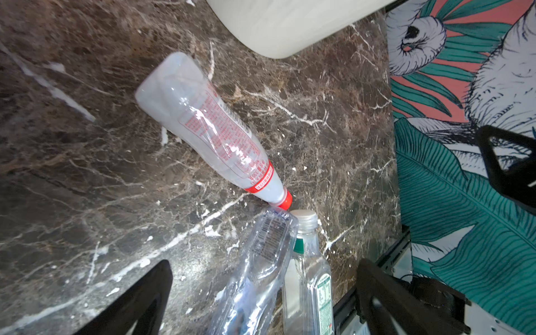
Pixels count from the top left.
> Horizontal alignment with the white-green label at column 324, row 283 requires moving which way, left or right?
Right
> alignment move for the bottle at column 177, row 97?
Left: 6.5 centimeters, up: 6.5 centimeters
> How far must I push the gripper forward so the fingertips line up with the bottle at column 177, row 97?
8.6 centimeters
> Would you say the end effector should go up or down, in its camera view, to point directly at the white-green label at column 324, row 283?
Down
> How far must the jaws travel forward to reach the level of the white-green label at column 324, row 283?
9.0 centimeters
